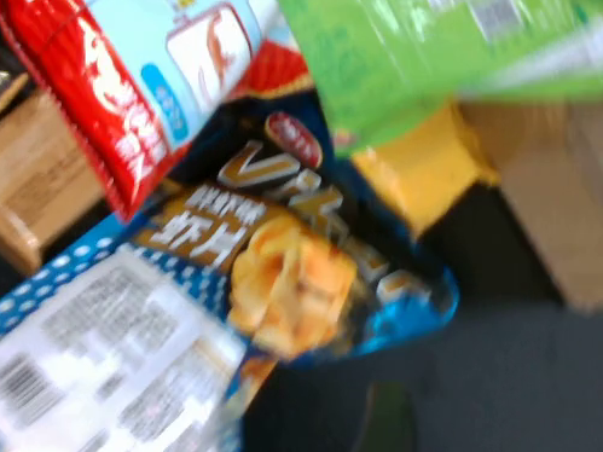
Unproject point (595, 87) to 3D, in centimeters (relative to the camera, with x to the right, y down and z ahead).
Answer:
(11.4, -5.4, 28.3)

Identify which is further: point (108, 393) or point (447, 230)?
point (447, 230)

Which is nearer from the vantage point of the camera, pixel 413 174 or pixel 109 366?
pixel 109 366

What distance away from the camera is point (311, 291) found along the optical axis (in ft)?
1.132

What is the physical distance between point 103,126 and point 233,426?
5.71 inches

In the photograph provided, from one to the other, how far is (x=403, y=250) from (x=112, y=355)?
15.5 centimetres

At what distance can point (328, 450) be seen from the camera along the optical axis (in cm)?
38.6

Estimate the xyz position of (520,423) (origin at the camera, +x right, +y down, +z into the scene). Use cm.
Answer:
(12.9, 11.6, 42.7)

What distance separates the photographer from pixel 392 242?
37.9 centimetres

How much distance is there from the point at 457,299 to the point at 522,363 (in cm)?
5.7

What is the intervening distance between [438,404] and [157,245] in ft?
0.598

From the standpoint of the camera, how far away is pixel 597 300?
418 millimetres

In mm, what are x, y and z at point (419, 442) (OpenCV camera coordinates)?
(66, 121, 404)

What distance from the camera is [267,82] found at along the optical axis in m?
0.365

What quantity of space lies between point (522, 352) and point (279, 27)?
0.779 ft

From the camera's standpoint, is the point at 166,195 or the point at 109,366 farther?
the point at 166,195

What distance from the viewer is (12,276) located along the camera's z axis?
0.346 m

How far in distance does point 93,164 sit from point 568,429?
0.315 meters

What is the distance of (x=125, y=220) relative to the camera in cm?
31.1

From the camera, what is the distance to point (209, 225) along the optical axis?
354 mm

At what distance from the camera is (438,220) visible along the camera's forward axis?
0.427 metres
